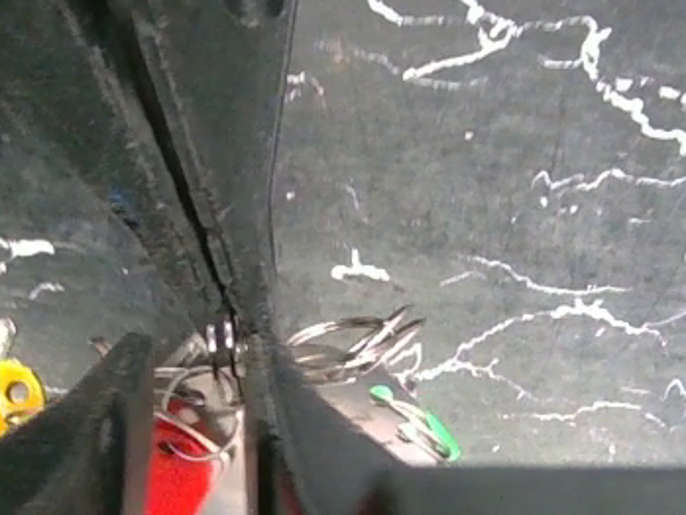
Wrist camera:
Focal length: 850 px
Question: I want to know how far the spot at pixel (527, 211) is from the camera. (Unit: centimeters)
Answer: Estimated at 26.1 cm.

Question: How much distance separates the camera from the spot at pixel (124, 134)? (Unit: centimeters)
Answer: Depth: 11.1 cm.

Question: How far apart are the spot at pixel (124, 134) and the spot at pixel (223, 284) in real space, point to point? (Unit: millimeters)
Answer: ~39 mm

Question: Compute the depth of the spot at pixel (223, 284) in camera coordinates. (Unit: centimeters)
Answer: I'd say 14.3 cm.

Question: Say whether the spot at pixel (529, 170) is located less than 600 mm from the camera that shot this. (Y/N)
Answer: Y

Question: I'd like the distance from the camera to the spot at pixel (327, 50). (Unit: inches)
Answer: 10.2 in, roughly.

